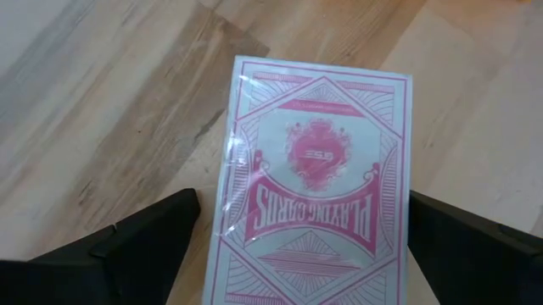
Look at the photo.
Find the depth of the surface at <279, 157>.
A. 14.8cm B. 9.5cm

B

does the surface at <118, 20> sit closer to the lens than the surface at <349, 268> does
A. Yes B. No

B

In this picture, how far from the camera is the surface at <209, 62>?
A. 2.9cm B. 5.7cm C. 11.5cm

C

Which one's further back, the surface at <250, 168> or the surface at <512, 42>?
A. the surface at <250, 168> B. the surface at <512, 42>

B

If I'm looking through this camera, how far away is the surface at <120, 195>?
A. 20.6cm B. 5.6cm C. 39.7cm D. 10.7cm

D

